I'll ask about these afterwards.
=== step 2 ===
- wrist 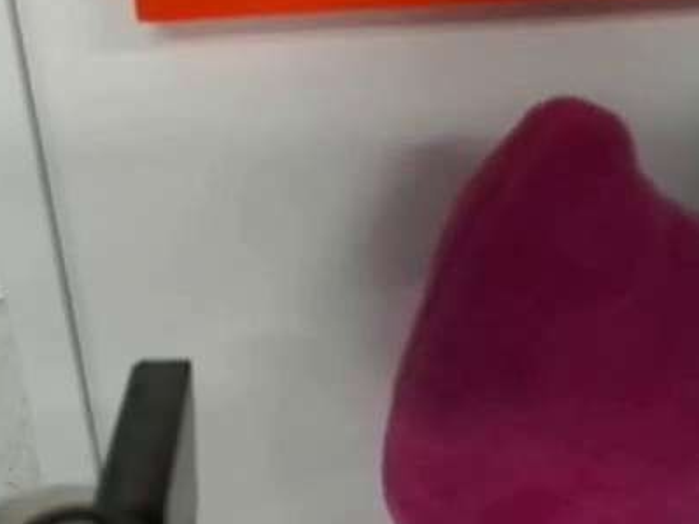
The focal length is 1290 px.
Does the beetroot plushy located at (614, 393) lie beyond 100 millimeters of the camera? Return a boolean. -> True
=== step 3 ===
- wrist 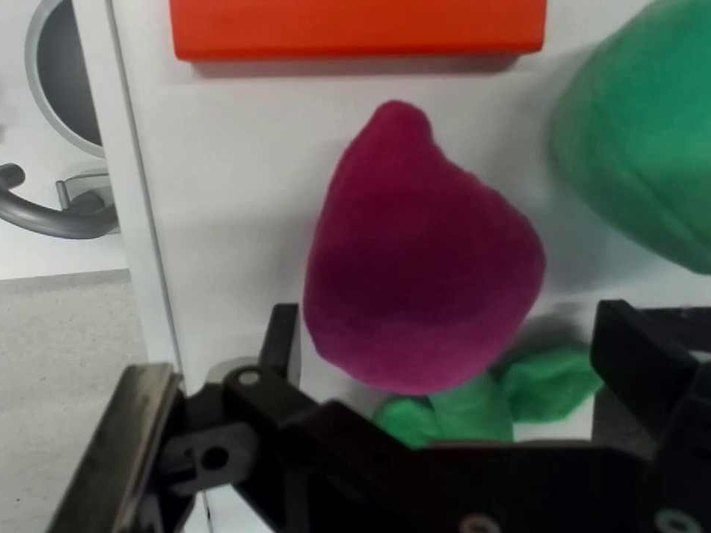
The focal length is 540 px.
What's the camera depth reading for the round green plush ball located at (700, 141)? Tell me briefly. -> About 106 millimeters from the camera.
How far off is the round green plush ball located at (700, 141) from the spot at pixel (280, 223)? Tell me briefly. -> Best guess: 104 millimeters.
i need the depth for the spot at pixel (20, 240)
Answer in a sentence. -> The spot at pixel (20, 240) sits about 537 millimeters away.
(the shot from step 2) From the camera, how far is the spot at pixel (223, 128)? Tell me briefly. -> About 183 millimeters.
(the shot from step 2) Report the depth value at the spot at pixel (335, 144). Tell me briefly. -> Somewhere near 186 millimeters.
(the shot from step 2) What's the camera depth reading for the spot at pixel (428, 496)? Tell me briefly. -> Roughly 168 millimeters.
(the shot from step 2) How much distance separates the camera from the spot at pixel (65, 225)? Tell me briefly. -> Maybe 183 millimeters.
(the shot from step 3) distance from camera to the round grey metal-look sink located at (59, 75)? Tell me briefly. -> Maybe 503 millimeters.
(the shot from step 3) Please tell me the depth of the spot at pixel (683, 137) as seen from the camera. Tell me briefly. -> Roughly 107 millimeters from the viewpoint.
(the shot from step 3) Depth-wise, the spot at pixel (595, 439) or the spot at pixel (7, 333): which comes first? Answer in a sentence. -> The spot at pixel (595, 439) is nearer the lens.
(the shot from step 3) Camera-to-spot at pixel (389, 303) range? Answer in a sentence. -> That's 127 millimeters.
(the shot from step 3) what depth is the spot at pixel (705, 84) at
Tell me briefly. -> Around 104 millimeters.
